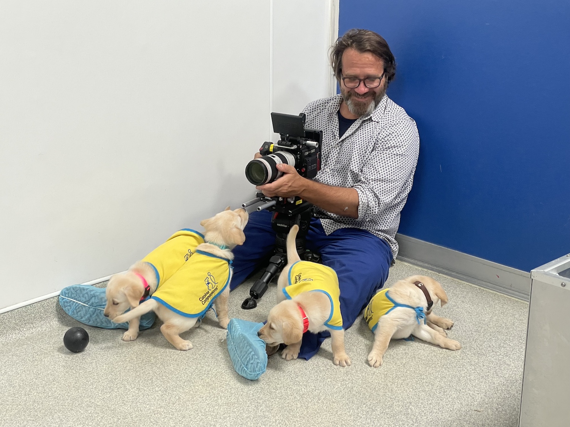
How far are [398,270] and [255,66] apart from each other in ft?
4.03

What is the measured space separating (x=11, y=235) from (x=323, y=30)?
183cm

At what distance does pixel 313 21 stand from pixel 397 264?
1349 millimetres

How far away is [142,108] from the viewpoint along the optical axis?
1988 mm

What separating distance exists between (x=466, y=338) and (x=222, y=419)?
3.20ft

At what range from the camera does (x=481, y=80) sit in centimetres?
204

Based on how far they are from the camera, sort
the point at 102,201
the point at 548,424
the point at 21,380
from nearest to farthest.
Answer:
1. the point at 548,424
2. the point at 21,380
3. the point at 102,201

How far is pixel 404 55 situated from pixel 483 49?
14.9 inches

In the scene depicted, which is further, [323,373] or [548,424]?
[323,373]

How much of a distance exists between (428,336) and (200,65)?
1483 mm

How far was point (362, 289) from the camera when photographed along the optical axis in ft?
6.18

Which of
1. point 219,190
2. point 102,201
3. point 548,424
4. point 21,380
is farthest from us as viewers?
point 219,190

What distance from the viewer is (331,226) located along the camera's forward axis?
2.21m

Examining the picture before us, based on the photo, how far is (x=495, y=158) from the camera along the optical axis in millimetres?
2057

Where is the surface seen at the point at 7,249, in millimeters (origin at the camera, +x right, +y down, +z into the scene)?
(-1010, 133, 1752)

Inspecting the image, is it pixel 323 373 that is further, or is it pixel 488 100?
pixel 488 100

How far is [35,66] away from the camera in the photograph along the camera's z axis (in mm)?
1676

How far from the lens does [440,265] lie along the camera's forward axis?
2.36 meters

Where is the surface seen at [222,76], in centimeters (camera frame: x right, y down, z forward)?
(-29, -64, 223)

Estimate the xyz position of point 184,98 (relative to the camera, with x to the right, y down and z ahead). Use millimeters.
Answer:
(-444, -505, 2117)

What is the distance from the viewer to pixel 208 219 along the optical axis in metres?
1.88

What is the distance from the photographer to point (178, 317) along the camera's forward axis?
167 centimetres

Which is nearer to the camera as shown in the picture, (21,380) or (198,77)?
(21,380)
